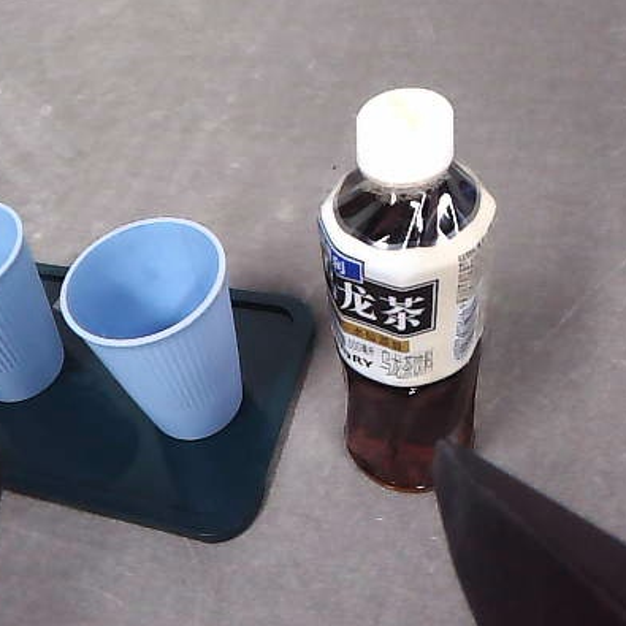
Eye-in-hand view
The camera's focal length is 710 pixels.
Question: in the image, relative to the tray at pixel (80,447), is the white cap at pixel (406,122) left or right?
Answer: Right.

Question: In camera terms, the target is the bottle at pixel (406,221): what left/right, up/down and forward/back move should the tray at pixel (80,447) make to get there?
Answer: Right: 141mm, up: 113mm and back: 173mm.

Question: Would carrying the tray at pixel (80,447) to the white cap at pixel (406,122) move it farther from the camera or closer to the camera?
Answer: Closer.

Question: To be placed on the tray at pixel (80,447), does the white cap at pixel (406,122) have to go down or up in the frame?
Answer: Down.

